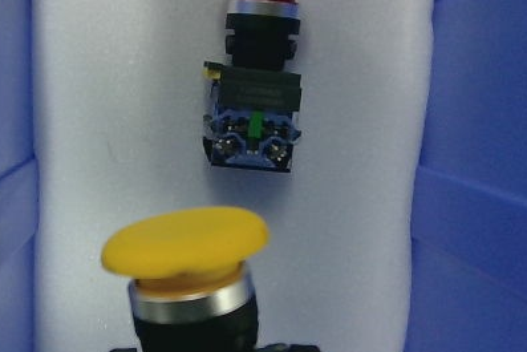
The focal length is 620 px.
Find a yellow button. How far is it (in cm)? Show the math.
Location: (195, 245)
Edges: (101, 257), (267, 237)
Size in the image = sqrt((267 - 101)^2 + (257 - 237)^2) = 167 px
Physical size: about 4.1 cm
Depth = focal length * physical size / size in the image = 620 * 4.1 / 167 = 15.2 cm
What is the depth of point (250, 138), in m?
0.242
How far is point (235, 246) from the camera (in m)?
0.144
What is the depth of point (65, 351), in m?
0.280
